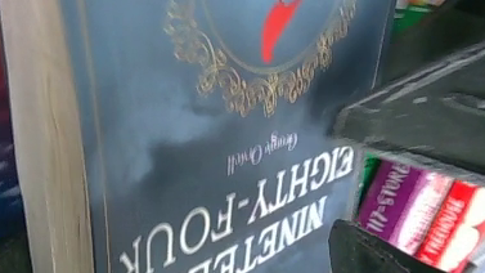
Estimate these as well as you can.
The distance separating the dark blue book seen at [194, 8] from the fingertips is 6.6 cm.
